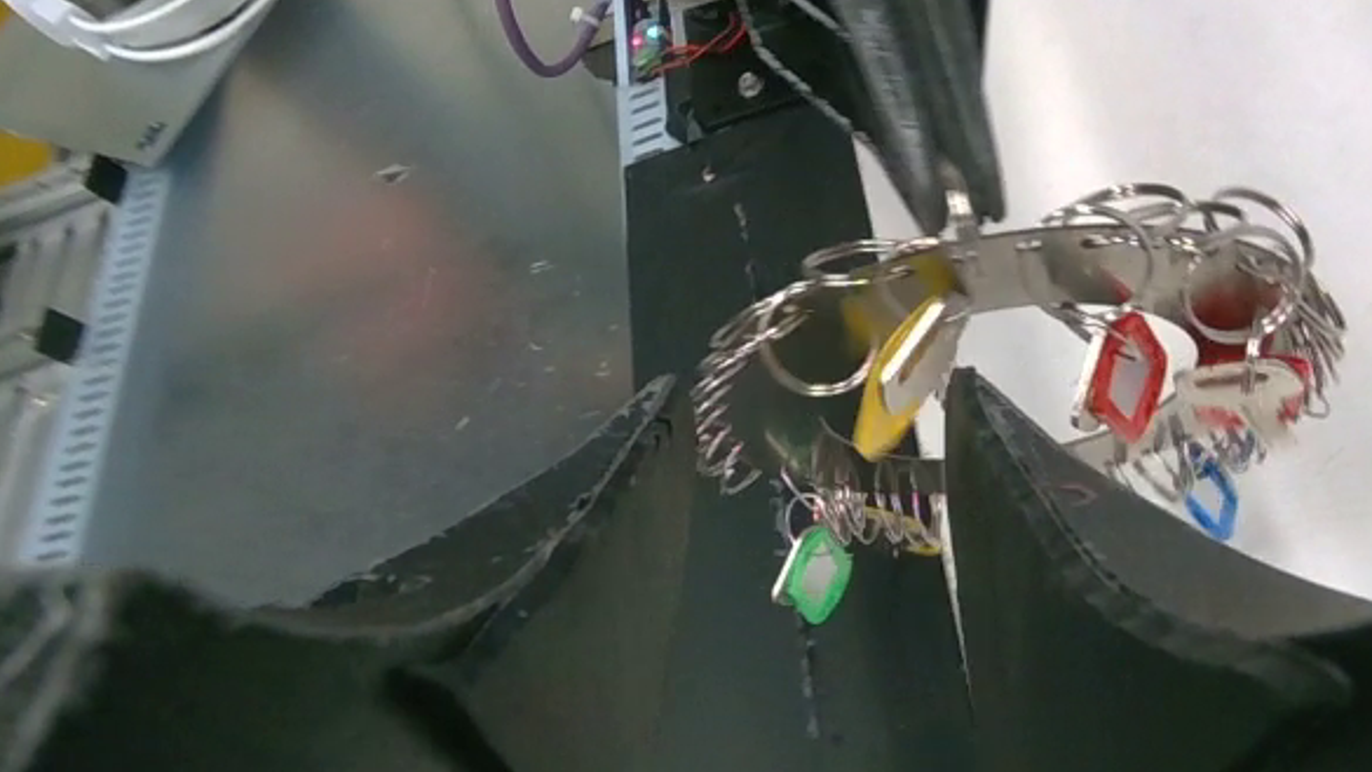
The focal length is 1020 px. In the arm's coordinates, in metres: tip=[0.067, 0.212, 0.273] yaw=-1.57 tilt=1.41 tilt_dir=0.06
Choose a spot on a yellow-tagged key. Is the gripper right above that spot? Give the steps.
Yellow-tagged key: at (918, 353)
Going straight down, the gripper lands at: (1052, 668)
Error right in the image ≈ 0.009 m, ignoring height (the point only appears left of the landing spot because of the viewpoint)
Error up in the image ≈ 0.019 m
Image right, in the arm's axes = (cos(yaw), sin(yaw)) = (cos(-1.57), sin(-1.57)) = (0.001, -1.000)
Image up, in the arm's axes = (-sin(yaw), cos(yaw)) = (1.000, 0.001)
Move = error right × image right + error up × image up = 0.009 × (0.001, -1.000) + 0.019 × (1.000, 0.001) = (0.019, -0.009) m
Goal = tip + move = (0.067, 0.212) + (0.019, -0.009) = (0.086, 0.203) m
Distance to move = √(0.019² + (-0.009)²) = 0.021 m
Lined up (within 0.02 m)? 0.021 ≥ 0.02, so no
